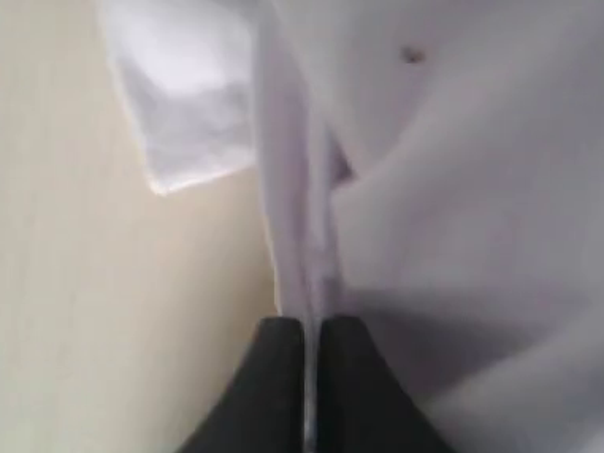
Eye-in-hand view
Prompt: farther from camera: the shirt @ (516,48) or the surface at (29,417)? Answer in JSON.
Response: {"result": "surface at (29,417)"}

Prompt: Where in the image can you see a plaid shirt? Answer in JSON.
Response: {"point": null}

